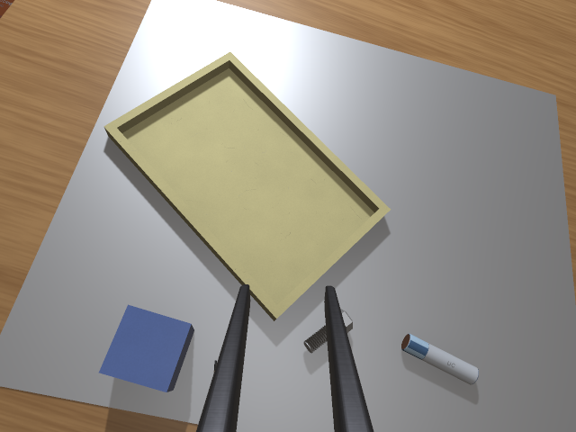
more distant of the point at (296,330) / the block at (148,349)	The point at (296,330)
the bolt at (321,334) camera range	8.8 inches
the battery at (439,359)-the point at (389,24) closer to camera	The battery at (439,359)
shallower of the point at (188,82) and the point at (399,376)	The point at (399,376)
the tray at (248,180) vs the point at (486,93) closest	The tray at (248,180)
the point at (315,232) z-depth	10.0 inches
the point at (137,76) distance from lens	10.9 inches
